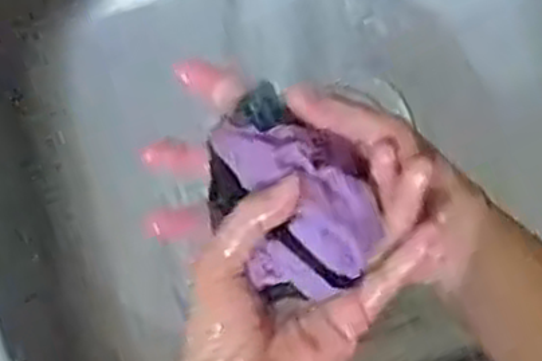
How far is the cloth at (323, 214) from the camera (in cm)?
45.2
